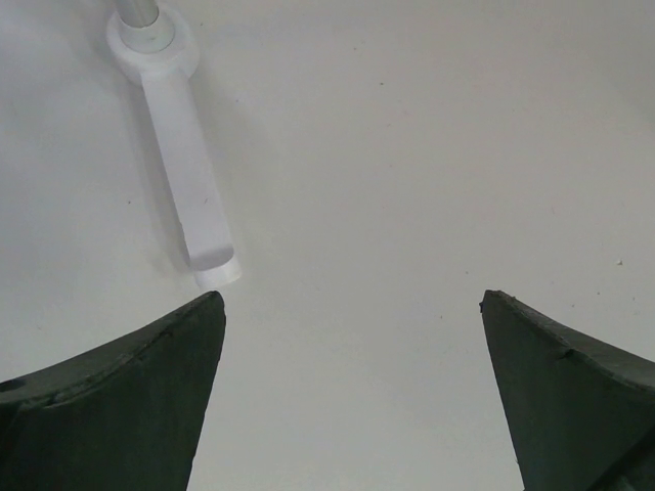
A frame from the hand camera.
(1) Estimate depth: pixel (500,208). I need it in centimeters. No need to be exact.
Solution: ~32 cm
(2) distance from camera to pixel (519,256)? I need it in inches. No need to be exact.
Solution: ~12 in
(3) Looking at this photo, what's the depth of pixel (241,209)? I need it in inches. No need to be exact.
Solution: ~13 in
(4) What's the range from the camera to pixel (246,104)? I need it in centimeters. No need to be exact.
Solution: ~34 cm
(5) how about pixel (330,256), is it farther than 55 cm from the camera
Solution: no
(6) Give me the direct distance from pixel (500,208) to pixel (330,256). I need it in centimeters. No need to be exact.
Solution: ~13 cm
